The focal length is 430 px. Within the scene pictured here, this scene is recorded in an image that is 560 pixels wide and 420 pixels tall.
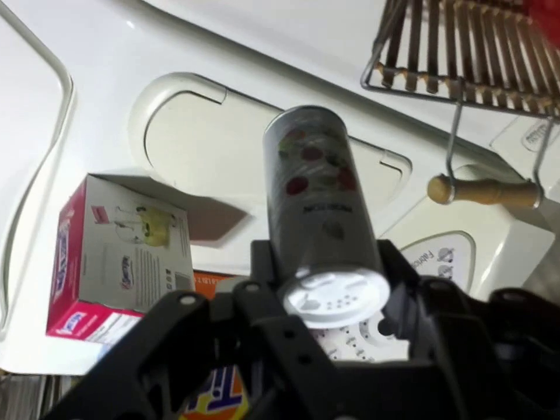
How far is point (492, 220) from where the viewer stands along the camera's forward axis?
0.524m

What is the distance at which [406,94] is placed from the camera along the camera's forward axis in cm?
31.4

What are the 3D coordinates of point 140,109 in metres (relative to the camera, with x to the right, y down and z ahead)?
(-0.129, -0.093, 0.388)

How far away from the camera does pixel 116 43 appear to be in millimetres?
348

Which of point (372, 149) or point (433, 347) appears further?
point (372, 149)

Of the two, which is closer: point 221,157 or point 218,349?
point 218,349

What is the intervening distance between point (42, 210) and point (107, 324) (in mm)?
189

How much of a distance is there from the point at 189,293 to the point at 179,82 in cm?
30.0

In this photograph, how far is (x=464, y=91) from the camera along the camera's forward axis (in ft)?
1.103

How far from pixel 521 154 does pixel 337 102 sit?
0.224 m

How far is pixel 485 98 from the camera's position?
1.133ft

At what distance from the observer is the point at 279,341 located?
9.4 centimetres

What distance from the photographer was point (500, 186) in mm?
347

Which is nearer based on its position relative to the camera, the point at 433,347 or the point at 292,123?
the point at 433,347

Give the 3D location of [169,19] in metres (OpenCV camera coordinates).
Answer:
(-0.092, -0.158, 0.349)

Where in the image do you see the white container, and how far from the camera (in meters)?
[315, 187], 0.163 meters

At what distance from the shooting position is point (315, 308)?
0.154 metres

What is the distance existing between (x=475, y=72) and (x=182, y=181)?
28.6 cm
